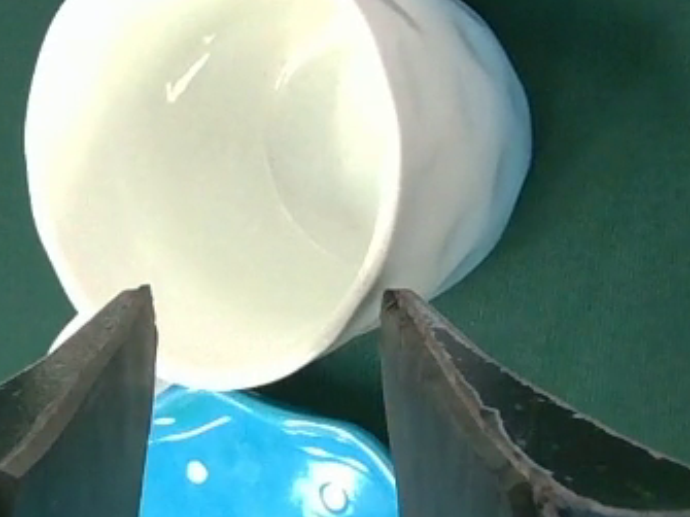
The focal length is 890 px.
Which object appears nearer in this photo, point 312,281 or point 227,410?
point 312,281

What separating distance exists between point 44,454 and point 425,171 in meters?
0.110

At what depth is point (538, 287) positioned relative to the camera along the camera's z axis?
226 millimetres

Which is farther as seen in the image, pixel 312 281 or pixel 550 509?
pixel 312 281

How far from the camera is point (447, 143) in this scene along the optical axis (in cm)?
18.3

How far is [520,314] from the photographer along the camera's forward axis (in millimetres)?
230

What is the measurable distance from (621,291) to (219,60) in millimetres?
113

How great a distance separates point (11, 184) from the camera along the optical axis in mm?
312

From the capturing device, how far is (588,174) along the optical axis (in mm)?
216

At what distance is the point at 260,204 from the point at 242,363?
0.064 metres

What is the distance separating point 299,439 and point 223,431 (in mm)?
30

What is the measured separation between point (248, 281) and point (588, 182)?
0.279ft

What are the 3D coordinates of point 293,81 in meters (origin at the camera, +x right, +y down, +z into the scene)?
(-0.014, -0.048, 0.240)

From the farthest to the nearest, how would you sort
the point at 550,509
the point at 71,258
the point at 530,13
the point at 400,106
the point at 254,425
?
1. the point at 254,425
2. the point at 530,13
3. the point at 71,258
4. the point at 400,106
5. the point at 550,509

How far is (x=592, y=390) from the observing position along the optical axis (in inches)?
8.82

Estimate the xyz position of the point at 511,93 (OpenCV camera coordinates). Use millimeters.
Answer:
(39, -39, 213)

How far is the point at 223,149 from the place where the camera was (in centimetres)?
23.2

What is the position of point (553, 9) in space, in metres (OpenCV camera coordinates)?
(0.049, -0.060, 0.214)

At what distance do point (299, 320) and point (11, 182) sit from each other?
0.504ft

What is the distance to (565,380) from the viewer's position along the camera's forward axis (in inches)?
8.92

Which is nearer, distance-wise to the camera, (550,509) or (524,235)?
(550,509)

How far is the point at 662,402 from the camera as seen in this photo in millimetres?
216

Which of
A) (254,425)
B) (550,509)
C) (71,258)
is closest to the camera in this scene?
(550,509)
